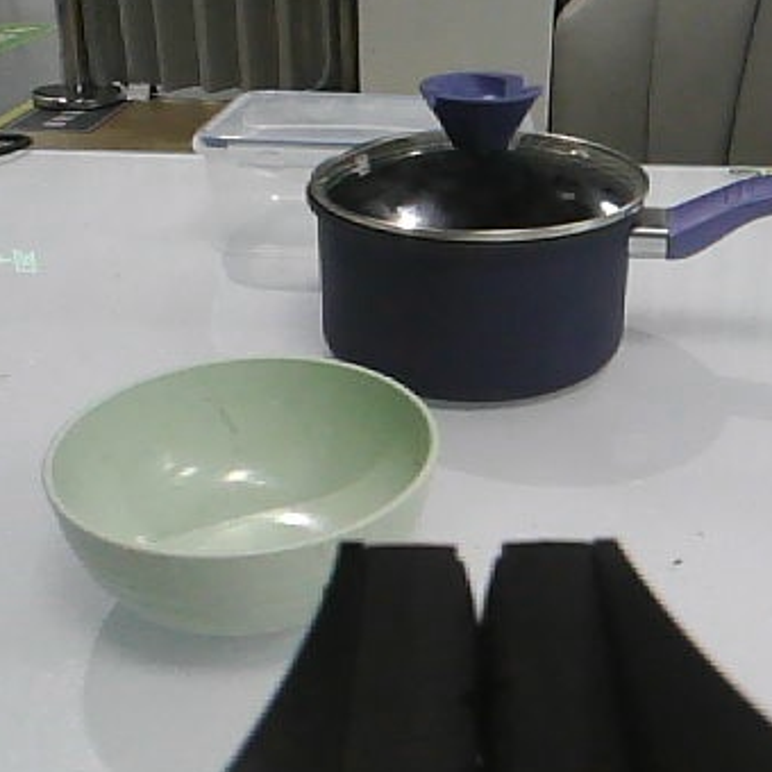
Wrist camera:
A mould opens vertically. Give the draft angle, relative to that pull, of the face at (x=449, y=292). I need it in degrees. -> 5
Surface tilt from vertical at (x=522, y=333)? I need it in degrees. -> 2
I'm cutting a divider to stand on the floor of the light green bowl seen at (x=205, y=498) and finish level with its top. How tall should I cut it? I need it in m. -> 0.055
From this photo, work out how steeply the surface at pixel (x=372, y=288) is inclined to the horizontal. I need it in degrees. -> 86
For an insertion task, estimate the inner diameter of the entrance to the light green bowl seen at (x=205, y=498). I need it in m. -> 0.132
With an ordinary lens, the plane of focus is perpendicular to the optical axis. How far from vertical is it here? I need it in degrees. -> 28
